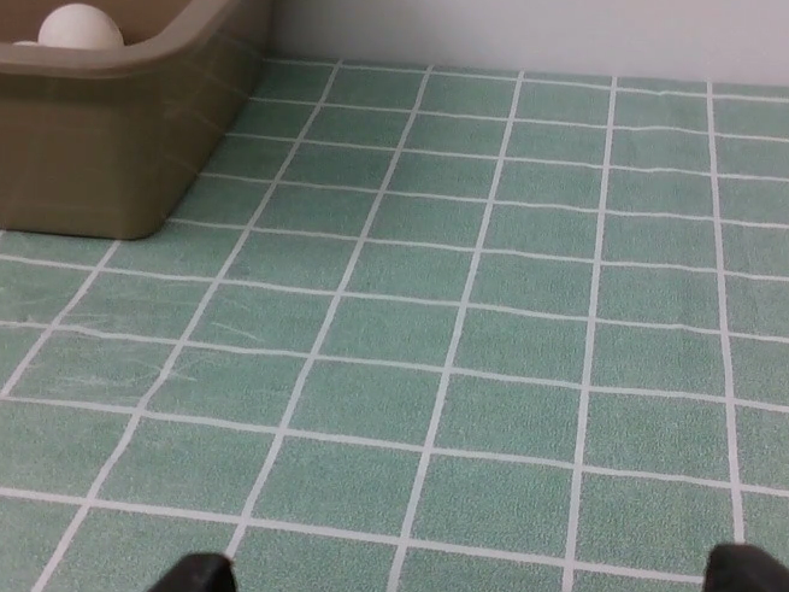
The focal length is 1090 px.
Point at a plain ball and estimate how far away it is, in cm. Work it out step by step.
Pixel: (78, 27)
Edges: (41, 26), (117, 26)
Span in pixels = 117 - 41 = 76 px
Actual span ≈ 3.5 cm
Distance from the camera = focal length · actual span / span in pixels = 1090 · 3.5 / 76 = 50.2 cm
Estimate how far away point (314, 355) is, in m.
0.387
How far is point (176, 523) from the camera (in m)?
0.322
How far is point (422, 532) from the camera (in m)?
0.320
